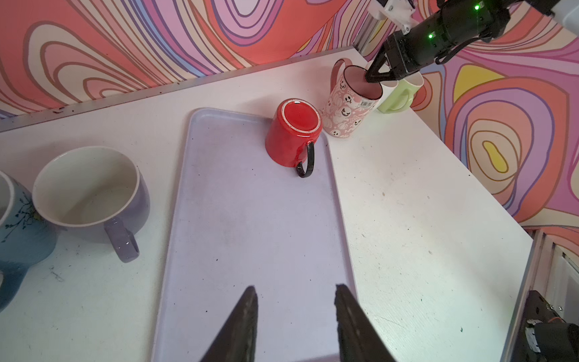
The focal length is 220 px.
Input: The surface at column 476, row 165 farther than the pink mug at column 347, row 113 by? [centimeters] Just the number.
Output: 20.5
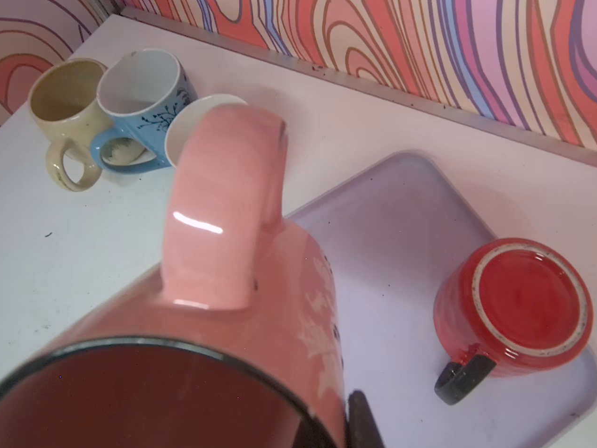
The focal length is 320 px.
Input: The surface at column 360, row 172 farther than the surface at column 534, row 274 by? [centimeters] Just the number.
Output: 16.0
